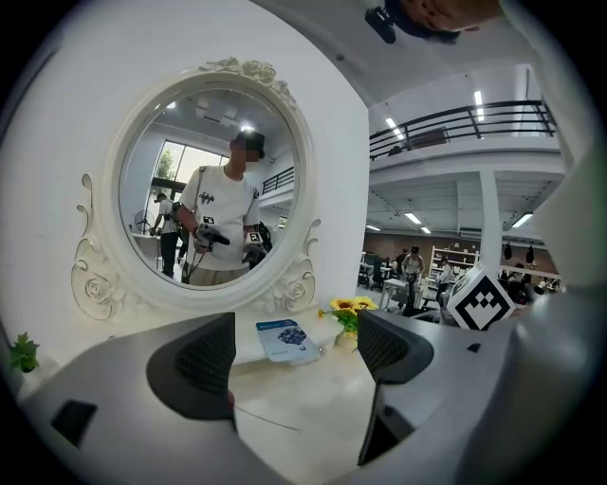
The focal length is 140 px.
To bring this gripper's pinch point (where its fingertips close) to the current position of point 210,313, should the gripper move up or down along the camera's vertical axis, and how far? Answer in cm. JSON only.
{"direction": "down", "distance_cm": 10.9}

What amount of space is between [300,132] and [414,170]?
257.2cm

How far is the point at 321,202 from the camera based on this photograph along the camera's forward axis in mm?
464

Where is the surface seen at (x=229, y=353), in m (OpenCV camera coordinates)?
(-0.042, 0.066, 0.066)

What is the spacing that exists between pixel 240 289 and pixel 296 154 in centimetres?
41.0

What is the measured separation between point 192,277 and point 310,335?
12.86 inches

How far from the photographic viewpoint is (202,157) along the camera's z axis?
0.266m

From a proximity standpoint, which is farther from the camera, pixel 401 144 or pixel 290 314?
pixel 401 144

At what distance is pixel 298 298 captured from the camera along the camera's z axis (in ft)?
1.382

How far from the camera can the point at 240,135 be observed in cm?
30.7

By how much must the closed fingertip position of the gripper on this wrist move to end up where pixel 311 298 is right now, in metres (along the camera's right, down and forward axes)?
(0.027, 0.140, 0.351)

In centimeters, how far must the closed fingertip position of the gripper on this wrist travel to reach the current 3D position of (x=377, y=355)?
6.1

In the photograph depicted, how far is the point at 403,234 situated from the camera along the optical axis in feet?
14.721

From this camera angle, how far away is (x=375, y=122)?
3501 millimetres

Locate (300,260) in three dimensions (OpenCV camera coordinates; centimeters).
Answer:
(-0.3, 5.3, 41.2)

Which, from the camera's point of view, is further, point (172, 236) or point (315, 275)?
point (315, 275)

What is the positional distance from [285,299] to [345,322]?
0.681 feet

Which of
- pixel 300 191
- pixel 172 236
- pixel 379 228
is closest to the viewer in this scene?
pixel 172 236

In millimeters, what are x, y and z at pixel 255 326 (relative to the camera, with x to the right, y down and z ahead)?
(-120, 225, 336)

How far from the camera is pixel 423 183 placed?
197.7cm

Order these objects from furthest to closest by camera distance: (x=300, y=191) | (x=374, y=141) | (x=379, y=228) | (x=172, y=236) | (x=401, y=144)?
1. (x=379, y=228)
2. (x=374, y=141)
3. (x=401, y=144)
4. (x=300, y=191)
5. (x=172, y=236)

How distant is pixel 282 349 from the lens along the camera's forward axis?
0.268m

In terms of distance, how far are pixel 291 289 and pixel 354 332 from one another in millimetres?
232

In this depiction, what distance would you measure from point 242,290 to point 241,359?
152 millimetres

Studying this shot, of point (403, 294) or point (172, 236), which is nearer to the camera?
point (172, 236)

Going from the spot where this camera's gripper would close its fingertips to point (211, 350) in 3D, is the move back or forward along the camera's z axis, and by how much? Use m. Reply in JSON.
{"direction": "back", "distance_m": 0.059}

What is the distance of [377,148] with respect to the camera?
264.2 centimetres
